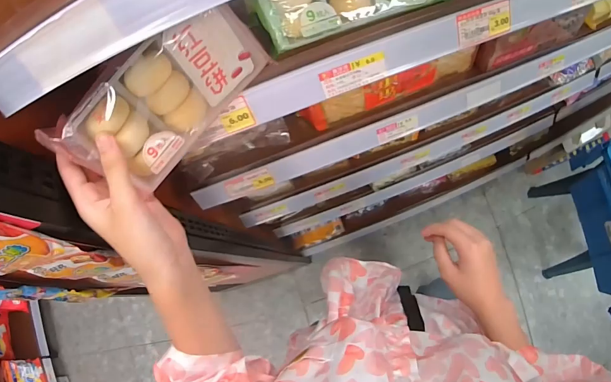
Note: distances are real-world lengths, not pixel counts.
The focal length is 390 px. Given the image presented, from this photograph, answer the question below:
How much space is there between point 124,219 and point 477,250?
37.6 centimetres

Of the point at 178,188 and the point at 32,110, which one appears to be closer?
the point at 32,110

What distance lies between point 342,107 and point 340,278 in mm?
261

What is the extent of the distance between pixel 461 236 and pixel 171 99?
0.35m

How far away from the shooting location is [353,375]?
11.21 inches

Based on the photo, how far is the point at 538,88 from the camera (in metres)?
0.68

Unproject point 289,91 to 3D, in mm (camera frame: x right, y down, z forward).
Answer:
(-14, -90, 344)

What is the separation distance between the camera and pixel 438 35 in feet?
1.08

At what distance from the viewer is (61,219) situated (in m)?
0.26

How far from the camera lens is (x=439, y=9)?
0.31 m

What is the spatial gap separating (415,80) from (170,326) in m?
0.41

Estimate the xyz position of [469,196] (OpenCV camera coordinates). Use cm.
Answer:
(65.2, 3.6, 144.1)

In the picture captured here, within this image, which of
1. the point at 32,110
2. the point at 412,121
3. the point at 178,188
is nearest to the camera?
the point at 32,110

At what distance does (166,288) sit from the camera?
0.914ft

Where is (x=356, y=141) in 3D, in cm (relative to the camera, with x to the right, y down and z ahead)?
(7.2, -6.8, 53.6)

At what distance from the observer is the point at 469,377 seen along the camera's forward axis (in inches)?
10.78

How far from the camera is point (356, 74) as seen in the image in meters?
0.34

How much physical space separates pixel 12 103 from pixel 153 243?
0.14m

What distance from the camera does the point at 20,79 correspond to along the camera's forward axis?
0.19 metres

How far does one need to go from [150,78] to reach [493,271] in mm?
433

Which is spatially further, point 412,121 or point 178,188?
point 178,188

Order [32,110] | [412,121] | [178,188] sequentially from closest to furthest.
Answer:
[32,110]
[412,121]
[178,188]
